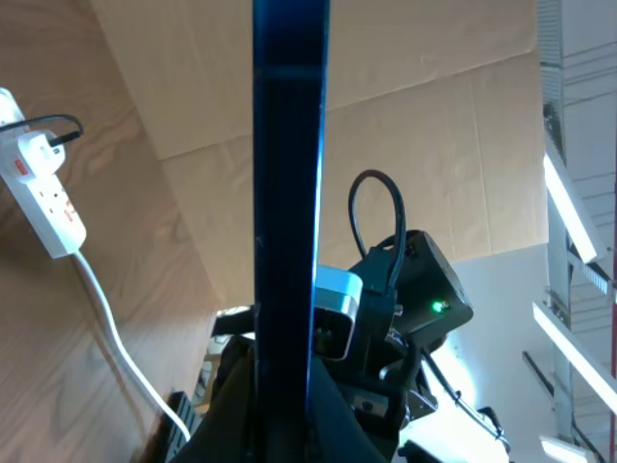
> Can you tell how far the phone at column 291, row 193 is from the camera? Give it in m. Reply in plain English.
Relative to the camera, the phone at column 291, row 193 sits at a depth of 0.059m.
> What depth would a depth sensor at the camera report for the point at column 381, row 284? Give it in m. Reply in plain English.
Seen from the camera, the point at column 381, row 284 lies at a depth of 0.259m.
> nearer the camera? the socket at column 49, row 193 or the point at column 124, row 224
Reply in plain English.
Looking at the socket at column 49, row 193 and the point at column 124, row 224, the camera sits closer to the socket at column 49, row 193.
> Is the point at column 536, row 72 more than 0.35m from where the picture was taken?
yep
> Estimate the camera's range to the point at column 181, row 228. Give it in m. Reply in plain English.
Along the camera's viewing axis, the point at column 181, row 228 is 0.939m out.
